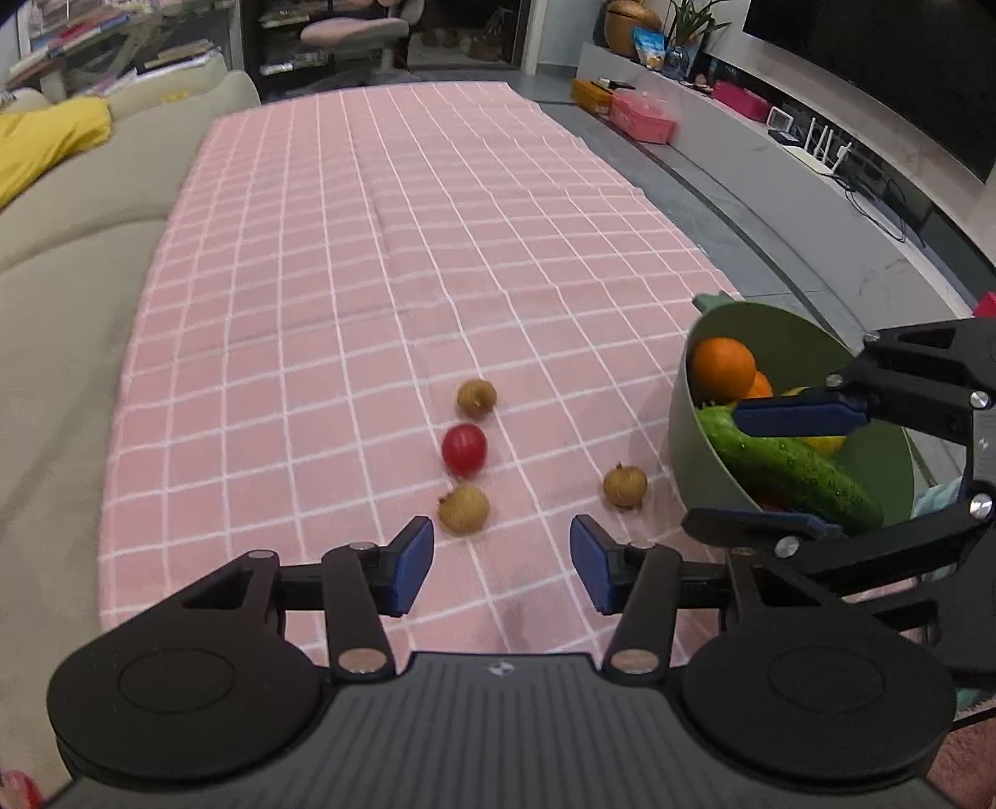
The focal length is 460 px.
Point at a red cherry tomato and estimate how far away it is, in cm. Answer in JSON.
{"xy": [465, 445], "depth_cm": 26.8}
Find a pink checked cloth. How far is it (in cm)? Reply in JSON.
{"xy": [358, 254], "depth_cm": 39.2}
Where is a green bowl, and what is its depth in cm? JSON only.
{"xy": [793, 352], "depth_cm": 30.5}
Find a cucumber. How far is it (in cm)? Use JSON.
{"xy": [783, 473], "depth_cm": 21.0}
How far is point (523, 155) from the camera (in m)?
0.566
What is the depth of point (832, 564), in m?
0.094
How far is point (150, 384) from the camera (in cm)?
28.6
